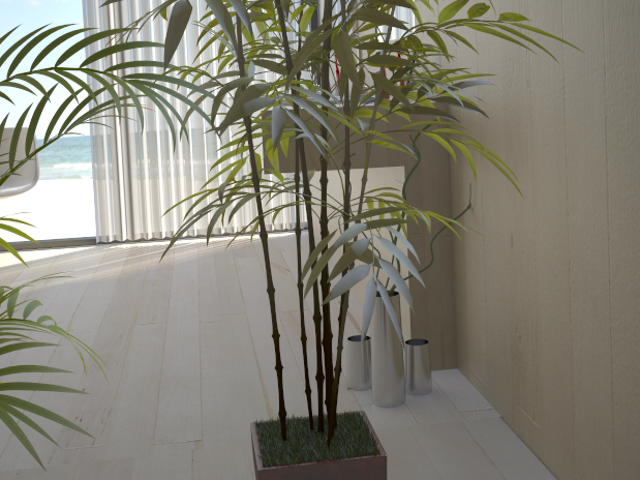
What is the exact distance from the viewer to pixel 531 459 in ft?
6.78

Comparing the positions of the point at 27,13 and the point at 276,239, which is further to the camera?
the point at 27,13

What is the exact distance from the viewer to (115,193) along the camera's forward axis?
195 inches

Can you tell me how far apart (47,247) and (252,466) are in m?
3.23

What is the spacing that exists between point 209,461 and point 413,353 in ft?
2.06

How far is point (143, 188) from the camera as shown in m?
4.94

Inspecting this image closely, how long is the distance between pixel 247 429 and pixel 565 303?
2.94ft

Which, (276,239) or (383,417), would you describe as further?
(276,239)

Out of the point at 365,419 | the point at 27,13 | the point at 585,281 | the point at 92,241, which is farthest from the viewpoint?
the point at 27,13

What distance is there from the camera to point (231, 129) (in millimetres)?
4733

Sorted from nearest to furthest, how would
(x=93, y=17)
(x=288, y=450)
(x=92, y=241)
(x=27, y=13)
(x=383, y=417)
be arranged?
(x=288, y=450), (x=383, y=417), (x=93, y=17), (x=92, y=241), (x=27, y=13)

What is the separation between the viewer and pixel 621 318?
1.59 m

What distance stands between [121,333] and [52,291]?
0.86 m

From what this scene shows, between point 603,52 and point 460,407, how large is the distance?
3.73 feet

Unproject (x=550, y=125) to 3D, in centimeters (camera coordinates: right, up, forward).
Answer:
(47, 23, 183)

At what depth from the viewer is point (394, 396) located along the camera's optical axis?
2.42m

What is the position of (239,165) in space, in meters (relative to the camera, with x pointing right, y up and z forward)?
(-0.14, 0.13, 1.63)

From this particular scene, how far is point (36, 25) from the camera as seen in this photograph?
47.6ft

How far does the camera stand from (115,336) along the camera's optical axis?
3235mm

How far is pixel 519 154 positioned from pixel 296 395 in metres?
0.95

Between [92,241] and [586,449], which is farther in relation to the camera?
[92,241]

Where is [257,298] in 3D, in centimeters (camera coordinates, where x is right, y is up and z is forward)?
(-24, -23, 368)

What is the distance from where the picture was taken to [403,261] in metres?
1.27
